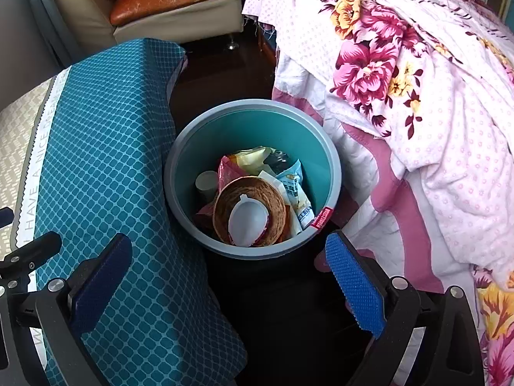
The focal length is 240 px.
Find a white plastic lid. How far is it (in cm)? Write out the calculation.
Location: (246, 220)
Opposite edges: (230, 215), (263, 231)
Span in pixels = sqrt((263 - 230)**2 + (231 - 215)**2) = 37 px
True span ~ 5.2 cm
Depth = focal length * true span / span in pixels = 240 * 5.2 / 37 = 33.7 cm
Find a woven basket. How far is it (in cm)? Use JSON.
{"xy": [272, 202], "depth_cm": 33.3}
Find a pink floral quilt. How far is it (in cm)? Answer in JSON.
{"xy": [427, 103], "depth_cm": 19.3}
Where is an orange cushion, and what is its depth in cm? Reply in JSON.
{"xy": [171, 0], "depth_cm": 86.0}
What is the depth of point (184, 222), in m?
0.271
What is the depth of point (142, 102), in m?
0.317
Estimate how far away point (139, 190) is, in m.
0.240
